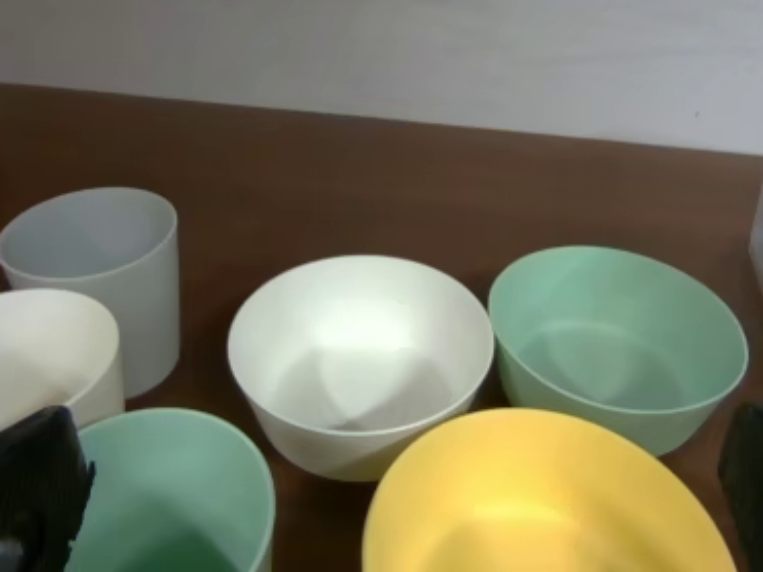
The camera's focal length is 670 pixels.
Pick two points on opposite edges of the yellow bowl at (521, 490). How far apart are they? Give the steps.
Actual size: about 11.0 cm
Edges: (377, 490), (687, 490)
Apparent size = 687 - 377 = 310 px
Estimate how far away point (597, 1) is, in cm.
55.8
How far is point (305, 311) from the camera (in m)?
0.343
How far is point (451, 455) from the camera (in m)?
0.253
